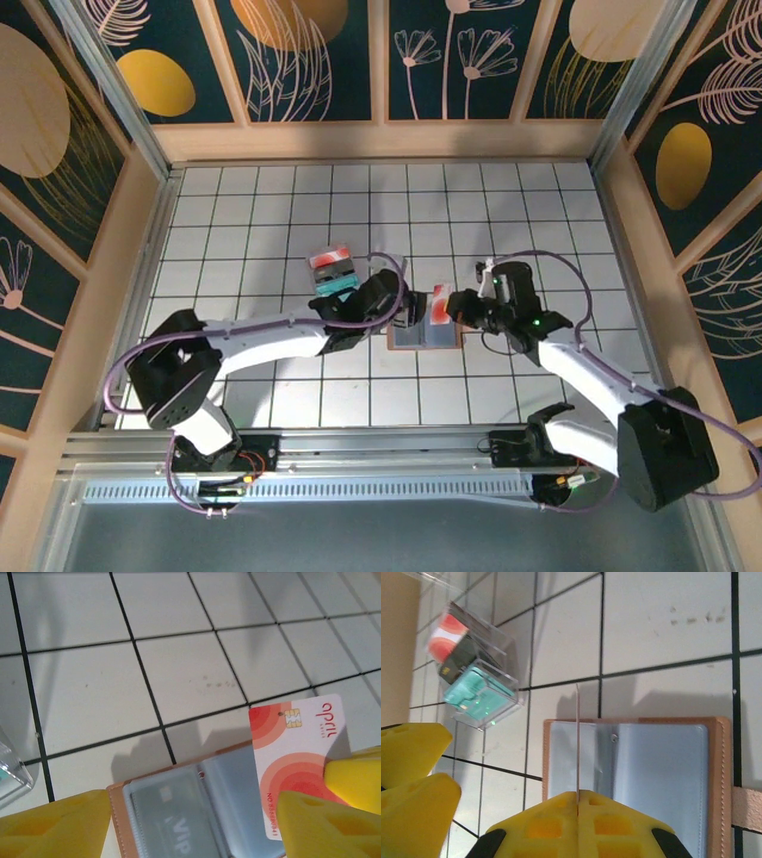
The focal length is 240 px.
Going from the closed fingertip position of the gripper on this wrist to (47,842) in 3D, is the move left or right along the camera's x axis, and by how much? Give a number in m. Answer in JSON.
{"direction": "left", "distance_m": 0.036}

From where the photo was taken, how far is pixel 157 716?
224 millimetres

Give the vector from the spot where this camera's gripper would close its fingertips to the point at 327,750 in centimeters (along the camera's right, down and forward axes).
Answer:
(7.9, -1.4, 4.1)

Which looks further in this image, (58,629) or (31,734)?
(58,629)

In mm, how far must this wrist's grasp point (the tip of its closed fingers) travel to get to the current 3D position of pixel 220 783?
123

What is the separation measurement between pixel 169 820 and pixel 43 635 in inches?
8.07

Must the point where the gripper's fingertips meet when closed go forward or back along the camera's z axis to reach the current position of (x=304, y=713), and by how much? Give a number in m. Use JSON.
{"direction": "forward", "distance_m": 0.047}

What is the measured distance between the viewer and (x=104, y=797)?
8.9cm

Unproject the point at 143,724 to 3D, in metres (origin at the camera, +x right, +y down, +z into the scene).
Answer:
(-0.043, 0.008, 0.217)

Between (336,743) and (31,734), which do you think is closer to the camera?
(336,743)

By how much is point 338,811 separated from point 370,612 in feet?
1.524

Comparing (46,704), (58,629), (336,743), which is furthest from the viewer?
(58,629)

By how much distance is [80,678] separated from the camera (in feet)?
0.712

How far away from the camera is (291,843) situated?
0.270 feet

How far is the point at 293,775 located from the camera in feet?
0.468

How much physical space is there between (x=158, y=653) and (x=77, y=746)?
0.123 meters

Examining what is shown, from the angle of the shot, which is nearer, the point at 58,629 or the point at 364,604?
the point at 58,629

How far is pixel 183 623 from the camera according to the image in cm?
27.5

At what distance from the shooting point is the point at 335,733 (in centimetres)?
13.4

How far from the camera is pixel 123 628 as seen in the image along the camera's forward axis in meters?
0.250

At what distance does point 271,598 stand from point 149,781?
30.7cm

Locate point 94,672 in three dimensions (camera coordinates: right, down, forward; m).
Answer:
(-0.090, -0.042, 0.223)

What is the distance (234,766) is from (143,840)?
100 mm

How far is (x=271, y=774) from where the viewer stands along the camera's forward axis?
0.149 meters

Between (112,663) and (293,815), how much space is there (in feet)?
0.677

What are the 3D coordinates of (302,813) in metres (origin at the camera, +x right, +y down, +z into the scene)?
(0.036, 0.031, 0.075)

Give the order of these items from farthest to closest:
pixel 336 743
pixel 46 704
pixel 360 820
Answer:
pixel 46 704 > pixel 336 743 > pixel 360 820
